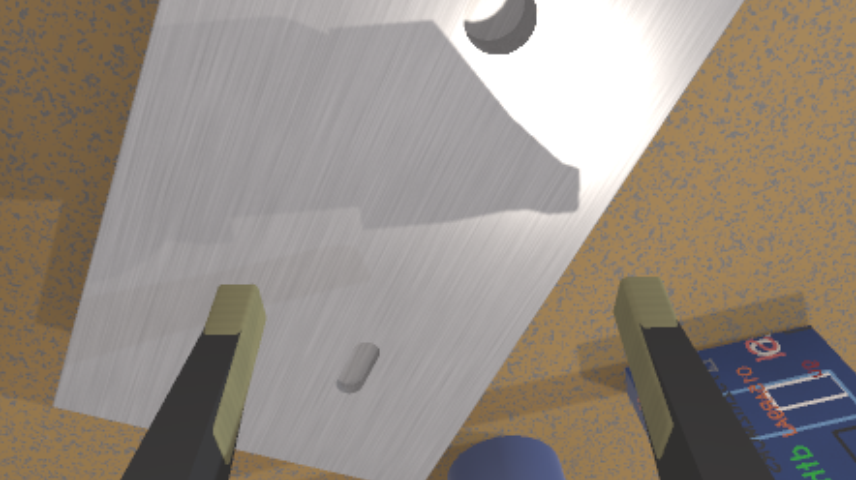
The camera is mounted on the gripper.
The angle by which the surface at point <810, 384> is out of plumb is 0°.
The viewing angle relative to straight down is 32°.
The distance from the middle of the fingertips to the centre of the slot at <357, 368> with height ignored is 5 cm.
